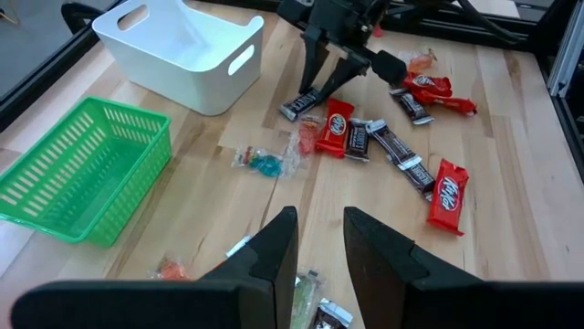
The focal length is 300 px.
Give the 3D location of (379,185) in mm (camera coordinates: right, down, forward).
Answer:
(99, 22, 347)

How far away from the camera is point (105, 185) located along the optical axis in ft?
1.09

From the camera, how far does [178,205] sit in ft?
1.06

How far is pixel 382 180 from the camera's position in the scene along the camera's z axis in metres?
0.35

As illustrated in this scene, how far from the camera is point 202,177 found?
0.34m

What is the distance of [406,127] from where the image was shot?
40.2cm

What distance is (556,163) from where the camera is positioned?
1.235 feet

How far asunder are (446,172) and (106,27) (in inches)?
18.50

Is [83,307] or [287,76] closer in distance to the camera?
[83,307]

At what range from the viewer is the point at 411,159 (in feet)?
1.18

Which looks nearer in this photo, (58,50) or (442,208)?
(442,208)

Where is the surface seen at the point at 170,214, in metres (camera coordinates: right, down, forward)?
(-0.134, 0.051, 0.318)

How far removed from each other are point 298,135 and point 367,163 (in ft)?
0.31

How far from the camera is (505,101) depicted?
44.0cm

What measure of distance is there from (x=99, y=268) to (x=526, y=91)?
61.3cm

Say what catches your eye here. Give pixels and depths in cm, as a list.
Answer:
- teal gummy packet [265,164]: 35.5 cm

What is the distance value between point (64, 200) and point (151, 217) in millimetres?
99

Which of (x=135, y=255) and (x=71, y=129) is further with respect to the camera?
(x=71, y=129)
